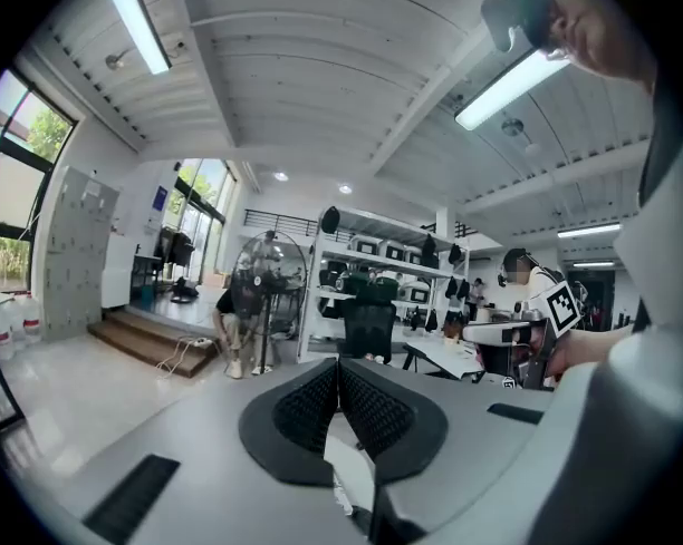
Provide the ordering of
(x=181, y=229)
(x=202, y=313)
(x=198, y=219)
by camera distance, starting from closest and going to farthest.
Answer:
(x=202, y=313) → (x=181, y=229) → (x=198, y=219)

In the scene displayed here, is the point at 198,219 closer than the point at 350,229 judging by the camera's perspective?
No

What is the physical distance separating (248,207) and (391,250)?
792.0cm

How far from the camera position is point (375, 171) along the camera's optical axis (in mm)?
2151

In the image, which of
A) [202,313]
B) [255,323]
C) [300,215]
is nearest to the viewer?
[255,323]

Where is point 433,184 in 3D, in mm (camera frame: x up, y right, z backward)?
(1447, 1511, -2404)

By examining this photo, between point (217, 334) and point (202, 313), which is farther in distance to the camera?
point (202, 313)

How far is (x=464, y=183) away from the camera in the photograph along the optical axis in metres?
2.14

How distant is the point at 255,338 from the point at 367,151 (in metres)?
2.86

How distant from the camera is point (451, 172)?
2004 mm

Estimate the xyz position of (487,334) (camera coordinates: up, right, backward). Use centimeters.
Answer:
(-9.1, 21.5, -19.7)

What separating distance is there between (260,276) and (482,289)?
19.883ft

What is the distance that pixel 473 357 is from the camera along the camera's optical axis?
1.20 metres

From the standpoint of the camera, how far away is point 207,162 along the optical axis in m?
3.76

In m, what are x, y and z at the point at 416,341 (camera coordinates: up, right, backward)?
(-0.750, 0.821, -1.675)

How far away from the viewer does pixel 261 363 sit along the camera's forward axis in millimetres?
1248

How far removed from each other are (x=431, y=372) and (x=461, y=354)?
404 mm

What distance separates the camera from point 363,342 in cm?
140.9

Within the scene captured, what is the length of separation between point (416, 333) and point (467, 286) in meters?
0.90

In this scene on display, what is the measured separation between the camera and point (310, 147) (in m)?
2.03

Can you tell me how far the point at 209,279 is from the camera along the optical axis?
4757 millimetres

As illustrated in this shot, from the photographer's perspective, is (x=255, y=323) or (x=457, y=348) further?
(x=457, y=348)

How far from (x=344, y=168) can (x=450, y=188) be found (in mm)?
1781
